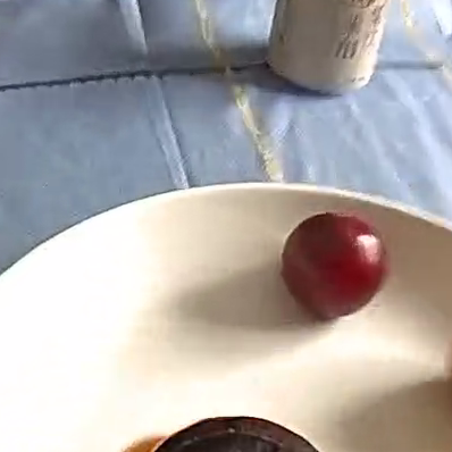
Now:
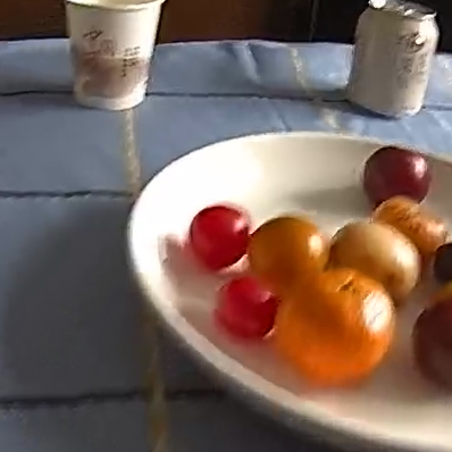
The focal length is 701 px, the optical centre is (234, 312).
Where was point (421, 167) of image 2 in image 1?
[373, 244]
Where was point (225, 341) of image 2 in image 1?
out of view
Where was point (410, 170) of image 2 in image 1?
[356, 253]
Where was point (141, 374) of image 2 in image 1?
out of view
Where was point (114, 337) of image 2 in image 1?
out of view
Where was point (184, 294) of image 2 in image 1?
out of view
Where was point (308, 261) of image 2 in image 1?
out of view
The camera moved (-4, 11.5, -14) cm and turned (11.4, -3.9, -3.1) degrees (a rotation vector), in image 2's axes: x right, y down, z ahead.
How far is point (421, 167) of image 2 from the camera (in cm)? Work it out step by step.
In image 1: (373, 244)
Lens distortion: too large to triangulate
Estimated depth: about 39.2 cm
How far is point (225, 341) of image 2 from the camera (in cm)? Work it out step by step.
In image 1: out of view, so can't triangulate
Estimated depth: about 28.9 cm
